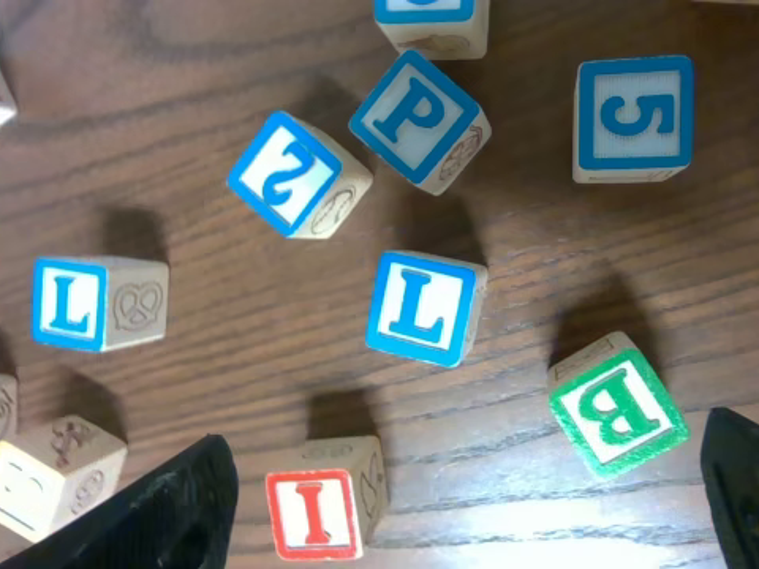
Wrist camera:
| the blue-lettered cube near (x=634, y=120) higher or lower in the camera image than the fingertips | higher |
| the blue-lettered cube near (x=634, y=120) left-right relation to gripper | right |
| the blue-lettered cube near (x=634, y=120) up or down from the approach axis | up |
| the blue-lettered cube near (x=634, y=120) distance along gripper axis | 7 centimeters |
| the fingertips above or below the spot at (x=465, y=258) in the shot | below |
